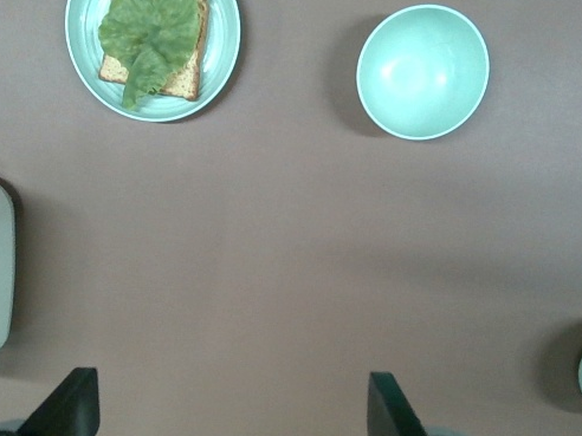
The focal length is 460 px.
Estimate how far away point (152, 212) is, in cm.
58.5
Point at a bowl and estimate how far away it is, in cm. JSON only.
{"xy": [422, 70], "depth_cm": 51.3}
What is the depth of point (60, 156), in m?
0.58
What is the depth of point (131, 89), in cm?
51.8
